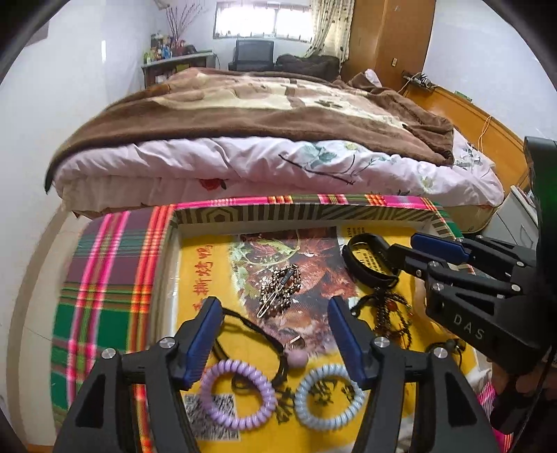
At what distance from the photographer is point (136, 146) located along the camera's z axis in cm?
40.3

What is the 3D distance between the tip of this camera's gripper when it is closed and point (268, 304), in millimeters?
45

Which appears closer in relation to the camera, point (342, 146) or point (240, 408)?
point (240, 408)

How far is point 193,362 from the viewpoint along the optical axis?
0.072 metres

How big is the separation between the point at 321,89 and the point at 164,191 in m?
1.283

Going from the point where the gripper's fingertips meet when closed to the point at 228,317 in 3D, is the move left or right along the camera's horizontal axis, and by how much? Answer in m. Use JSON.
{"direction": "left", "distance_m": 0.038}

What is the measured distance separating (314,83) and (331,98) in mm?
577

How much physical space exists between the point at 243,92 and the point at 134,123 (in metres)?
0.492

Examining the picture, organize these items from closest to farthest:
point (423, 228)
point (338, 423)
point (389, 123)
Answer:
1. point (338, 423)
2. point (423, 228)
3. point (389, 123)

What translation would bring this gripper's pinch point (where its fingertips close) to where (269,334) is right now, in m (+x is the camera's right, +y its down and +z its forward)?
(-0.005, 0.034, 0.021)

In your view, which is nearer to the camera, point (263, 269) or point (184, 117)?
point (263, 269)

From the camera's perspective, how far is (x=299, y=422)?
11.4 centimetres

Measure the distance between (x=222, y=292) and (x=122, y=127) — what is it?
594mm

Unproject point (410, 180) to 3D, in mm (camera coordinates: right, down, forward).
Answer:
(384, -182, 506)

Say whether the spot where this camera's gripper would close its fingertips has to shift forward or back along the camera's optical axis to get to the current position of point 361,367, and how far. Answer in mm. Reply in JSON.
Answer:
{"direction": "back", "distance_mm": 64}

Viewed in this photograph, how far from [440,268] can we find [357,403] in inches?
4.42

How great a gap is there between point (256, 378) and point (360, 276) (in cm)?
12.9

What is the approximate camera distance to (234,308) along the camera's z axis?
167mm

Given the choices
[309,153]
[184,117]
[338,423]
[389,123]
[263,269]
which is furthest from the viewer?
[389,123]

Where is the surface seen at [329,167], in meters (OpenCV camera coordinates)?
(0.126, -0.179, 0.469)

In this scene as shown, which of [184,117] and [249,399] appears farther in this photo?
[184,117]

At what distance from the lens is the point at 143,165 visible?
1.338 ft

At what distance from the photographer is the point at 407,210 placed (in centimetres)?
23.1

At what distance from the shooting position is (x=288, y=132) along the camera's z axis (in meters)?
0.509

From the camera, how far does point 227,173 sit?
459 millimetres

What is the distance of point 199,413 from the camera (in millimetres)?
111

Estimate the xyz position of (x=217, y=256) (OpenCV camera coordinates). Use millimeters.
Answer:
(-56, 12, 198)
